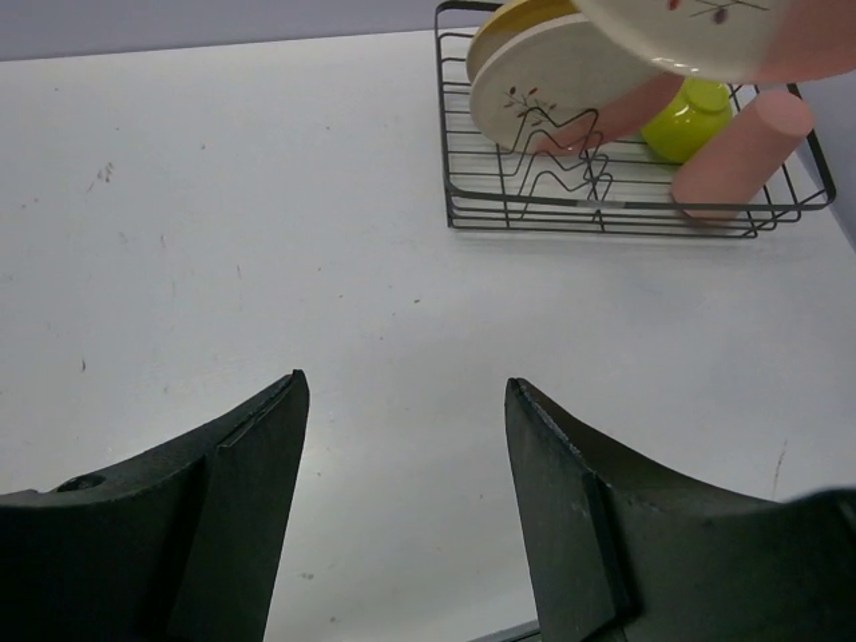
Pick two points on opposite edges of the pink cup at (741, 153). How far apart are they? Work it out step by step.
Actual size ≈ 6.9 cm
Endpoints: (721, 132), (767, 180)
Apparent size = √((767 − 721)² + (180 − 132)²) = 66 px
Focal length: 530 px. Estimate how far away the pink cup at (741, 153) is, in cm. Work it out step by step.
Depth = focal length × actual size / apparent size = 530 × 6.9 / 66 = 55.4 cm
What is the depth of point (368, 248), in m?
0.565
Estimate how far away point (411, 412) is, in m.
0.505
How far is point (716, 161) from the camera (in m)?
0.560
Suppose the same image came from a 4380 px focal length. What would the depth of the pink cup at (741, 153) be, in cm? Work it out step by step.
Depth = focal length × actual size / apparent size = 4380 × 6.9 / 66 = 457.9 cm
